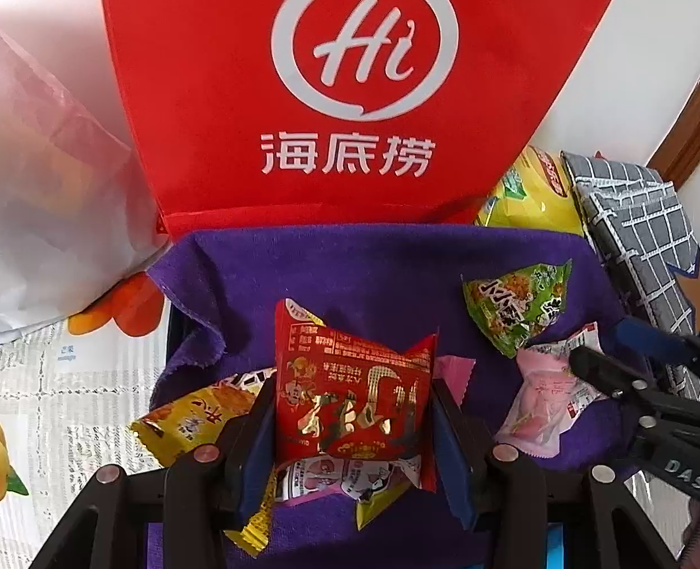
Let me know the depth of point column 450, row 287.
9.7in

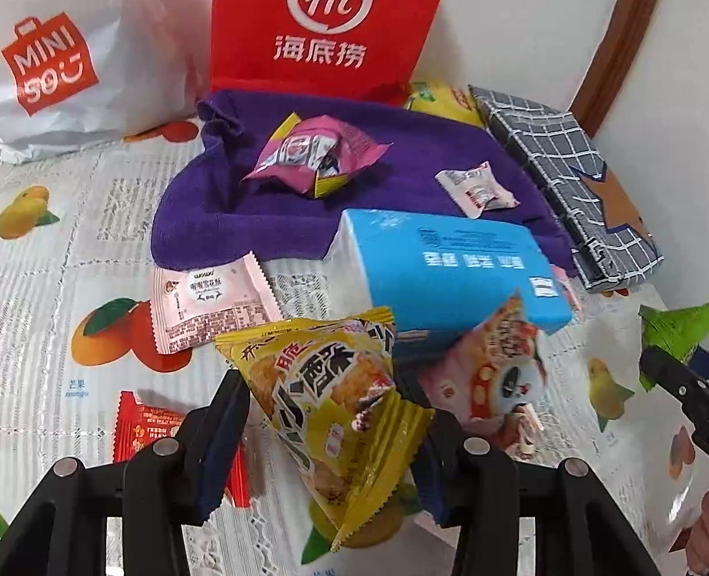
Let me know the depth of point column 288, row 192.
11.2in

